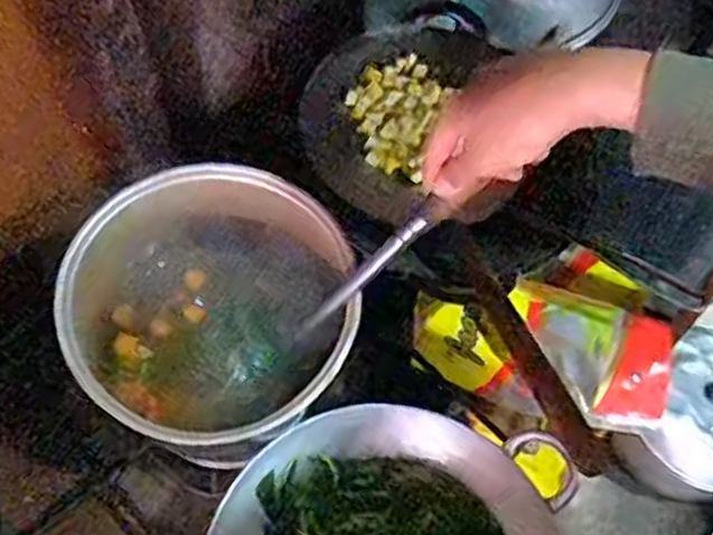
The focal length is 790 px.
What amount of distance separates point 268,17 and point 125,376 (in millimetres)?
454

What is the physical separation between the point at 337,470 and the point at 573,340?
32.5 cm

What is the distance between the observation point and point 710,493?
132.4 centimetres

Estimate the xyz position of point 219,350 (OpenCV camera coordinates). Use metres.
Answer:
(-0.120, 0.073, 0.694)

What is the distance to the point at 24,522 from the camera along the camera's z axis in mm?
695

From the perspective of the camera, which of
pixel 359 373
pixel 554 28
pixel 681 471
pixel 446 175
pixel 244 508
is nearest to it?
pixel 446 175

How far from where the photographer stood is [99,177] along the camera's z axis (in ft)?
2.55

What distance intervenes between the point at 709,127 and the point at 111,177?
1.880 feet

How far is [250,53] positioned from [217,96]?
0.232ft

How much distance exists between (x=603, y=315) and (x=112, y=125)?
0.54 m

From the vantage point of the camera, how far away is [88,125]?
2.462 ft

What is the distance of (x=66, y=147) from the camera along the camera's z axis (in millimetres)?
753

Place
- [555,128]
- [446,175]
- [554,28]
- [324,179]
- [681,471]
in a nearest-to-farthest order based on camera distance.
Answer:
[555,128], [446,175], [324,179], [554,28], [681,471]

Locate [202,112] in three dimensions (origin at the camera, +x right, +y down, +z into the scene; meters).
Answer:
(-0.163, -0.163, 0.835)

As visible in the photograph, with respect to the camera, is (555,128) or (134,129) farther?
(134,129)

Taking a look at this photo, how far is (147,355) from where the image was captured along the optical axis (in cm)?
68.4

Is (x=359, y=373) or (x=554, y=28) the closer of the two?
(x=359, y=373)

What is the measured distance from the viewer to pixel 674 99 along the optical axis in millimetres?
407

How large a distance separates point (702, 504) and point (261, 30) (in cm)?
107.6

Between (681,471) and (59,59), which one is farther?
(681,471)

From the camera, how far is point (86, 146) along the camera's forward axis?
760 mm

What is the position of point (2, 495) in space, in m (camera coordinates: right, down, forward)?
(-0.319, 0.205, 0.715)

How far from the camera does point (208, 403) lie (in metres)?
0.67
